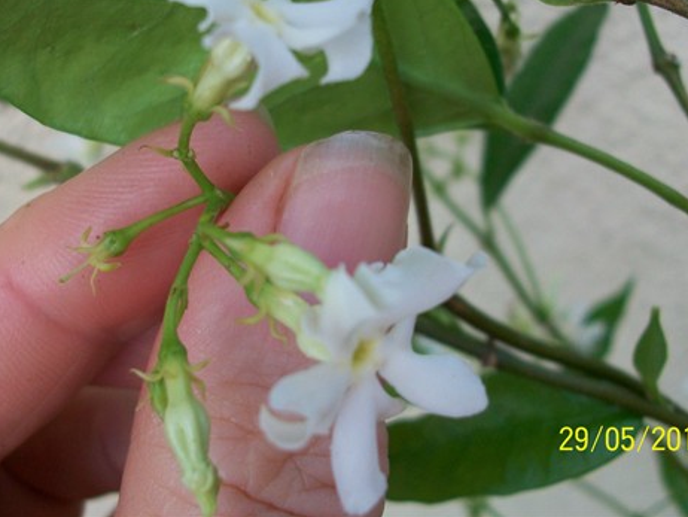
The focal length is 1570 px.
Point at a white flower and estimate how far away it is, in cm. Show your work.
Location: (370, 364)
Edges: (337, 489), (432, 254)
Size in the image = √((432 - 337)² + (489 - 254)²) = 253 px
Physical size ≈ 2.1 cm
Distance from the camera = focal length · physical size / size in the image = 1570 · 2.1 / 253 = 13.0 cm
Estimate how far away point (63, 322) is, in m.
0.178
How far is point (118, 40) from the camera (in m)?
0.155
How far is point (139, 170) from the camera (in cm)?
16.6
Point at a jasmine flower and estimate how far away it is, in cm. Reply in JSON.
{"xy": [264, 15], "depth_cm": 13.0}
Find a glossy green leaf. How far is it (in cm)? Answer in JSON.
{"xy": [130, 39], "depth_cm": 15.5}
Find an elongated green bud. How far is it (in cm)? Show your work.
Location: (185, 428)
Edges: (166, 358), (210, 516)
Size in the image = √((210 - 166)² + (516 - 358)²) = 164 px
Physical size ≈ 1.4 cm
Distance from the camera = focal length · physical size / size in the image = 1570 · 1.4 / 164 = 13.4 cm
